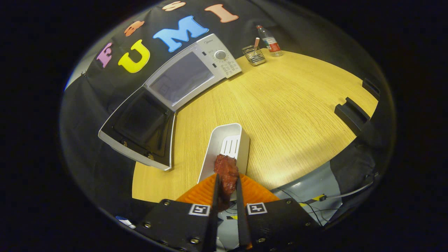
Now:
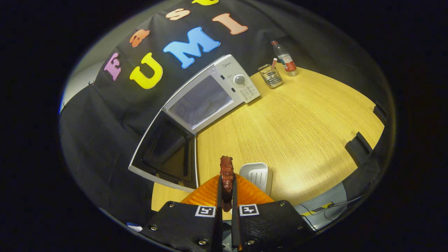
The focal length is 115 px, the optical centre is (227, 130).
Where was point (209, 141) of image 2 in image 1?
[188, 116]
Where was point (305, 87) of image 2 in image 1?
[288, 63]
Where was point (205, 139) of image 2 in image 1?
[184, 114]
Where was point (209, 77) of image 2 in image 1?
[190, 54]
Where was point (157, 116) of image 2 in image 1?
[137, 90]
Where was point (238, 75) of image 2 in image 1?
[219, 51]
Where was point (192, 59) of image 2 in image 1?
[179, 44]
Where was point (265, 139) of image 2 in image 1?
[243, 107]
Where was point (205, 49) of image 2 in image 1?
[194, 35]
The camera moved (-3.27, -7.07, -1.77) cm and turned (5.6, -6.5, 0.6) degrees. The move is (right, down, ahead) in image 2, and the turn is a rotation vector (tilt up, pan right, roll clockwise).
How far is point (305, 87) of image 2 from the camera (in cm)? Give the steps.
Match in image 1: (288, 63)
Lens distortion: too large to triangulate
Depth by eye ≈ 32.3 cm
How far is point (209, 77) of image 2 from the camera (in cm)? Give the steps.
Match in image 1: (190, 54)
Lens distortion: too large to triangulate
Depth by eye ≈ 39.0 cm
